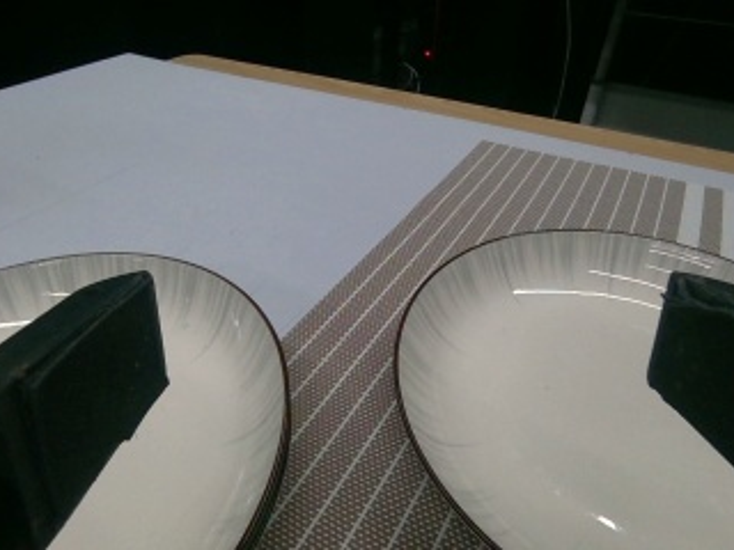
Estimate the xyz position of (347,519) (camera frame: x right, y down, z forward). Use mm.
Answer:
(-7, 82, 167)

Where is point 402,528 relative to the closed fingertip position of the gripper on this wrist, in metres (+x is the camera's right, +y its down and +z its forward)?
(0.004, 0.077, 0.052)

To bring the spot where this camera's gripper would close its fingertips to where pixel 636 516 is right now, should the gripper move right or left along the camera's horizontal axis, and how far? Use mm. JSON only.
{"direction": "right", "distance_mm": 82}

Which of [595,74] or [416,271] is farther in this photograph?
[595,74]

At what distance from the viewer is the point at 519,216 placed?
0.316 meters

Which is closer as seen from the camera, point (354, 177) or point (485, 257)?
point (485, 257)

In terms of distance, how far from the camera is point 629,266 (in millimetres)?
250

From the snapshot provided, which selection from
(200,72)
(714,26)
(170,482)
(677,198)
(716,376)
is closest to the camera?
(716,376)

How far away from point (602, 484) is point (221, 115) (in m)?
0.424

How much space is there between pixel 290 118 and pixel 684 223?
324 millimetres

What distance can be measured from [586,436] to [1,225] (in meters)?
0.354

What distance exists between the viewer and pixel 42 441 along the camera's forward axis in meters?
0.060

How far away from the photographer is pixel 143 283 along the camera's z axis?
0.084 metres

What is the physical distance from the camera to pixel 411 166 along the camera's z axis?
376 mm

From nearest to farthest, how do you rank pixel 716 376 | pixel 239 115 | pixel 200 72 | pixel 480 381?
pixel 716 376 → pixel 480 381 → pixel 239 115 → pixel 200 72

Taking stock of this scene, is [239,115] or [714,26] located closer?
[239,115]

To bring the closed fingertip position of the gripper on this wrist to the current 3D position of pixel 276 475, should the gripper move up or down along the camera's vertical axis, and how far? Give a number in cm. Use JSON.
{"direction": "down", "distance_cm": 4.8}

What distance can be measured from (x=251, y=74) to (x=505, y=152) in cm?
38.9

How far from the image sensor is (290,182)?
35.7cm

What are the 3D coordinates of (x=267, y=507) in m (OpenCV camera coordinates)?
(-0.026, 0.061, 0.130)

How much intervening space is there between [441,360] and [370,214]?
137 millimetres

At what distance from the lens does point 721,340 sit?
0.075 meters

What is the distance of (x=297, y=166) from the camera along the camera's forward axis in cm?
37.9

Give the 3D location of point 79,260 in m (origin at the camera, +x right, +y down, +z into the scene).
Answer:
(-0.126, -0.007, 0.216)

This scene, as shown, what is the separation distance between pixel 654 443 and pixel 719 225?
185 millimetres

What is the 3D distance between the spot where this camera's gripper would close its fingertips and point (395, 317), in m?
0.133

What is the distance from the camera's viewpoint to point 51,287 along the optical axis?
0.216 meters
